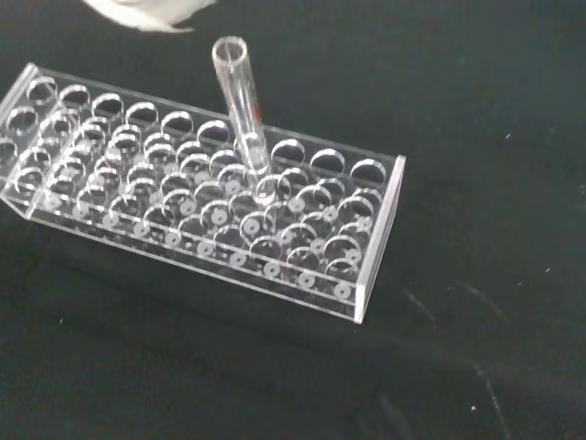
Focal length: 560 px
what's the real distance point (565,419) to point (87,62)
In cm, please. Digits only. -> 42.1
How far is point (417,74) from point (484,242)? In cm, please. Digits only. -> 14.3
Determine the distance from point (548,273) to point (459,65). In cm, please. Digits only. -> 17.2
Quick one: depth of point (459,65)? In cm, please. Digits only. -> 42.6
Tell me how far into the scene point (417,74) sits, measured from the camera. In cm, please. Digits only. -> 42.5
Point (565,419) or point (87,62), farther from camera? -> point (87,62)
